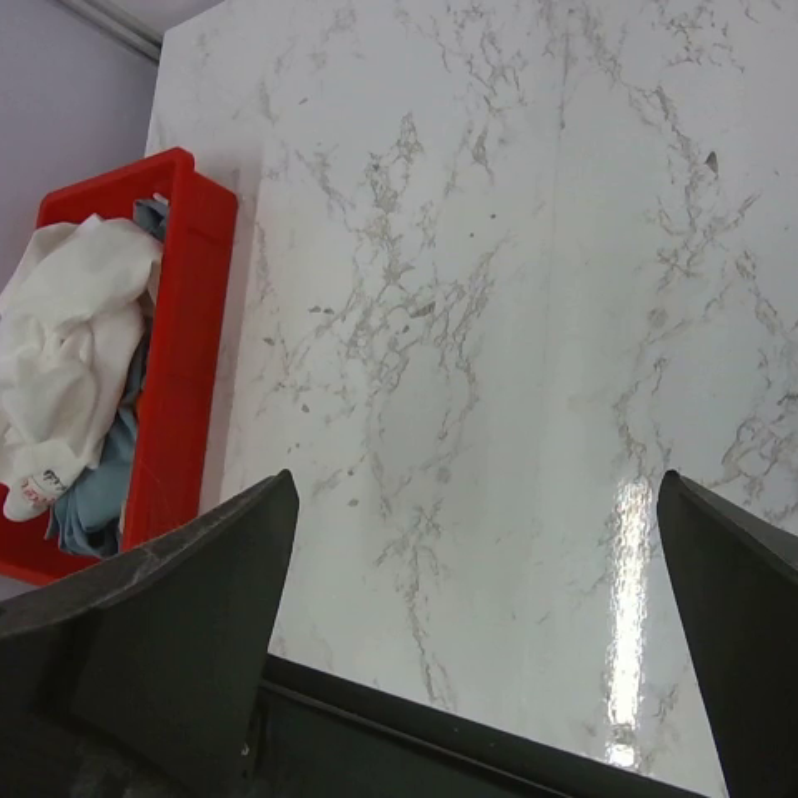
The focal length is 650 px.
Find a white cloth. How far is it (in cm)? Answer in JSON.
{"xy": [37, 419], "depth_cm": 56.7}
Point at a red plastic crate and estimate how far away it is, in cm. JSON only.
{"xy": [183, 348], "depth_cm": 61.9}
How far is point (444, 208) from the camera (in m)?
0.532
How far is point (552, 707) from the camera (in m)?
0.421
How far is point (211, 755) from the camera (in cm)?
10.4
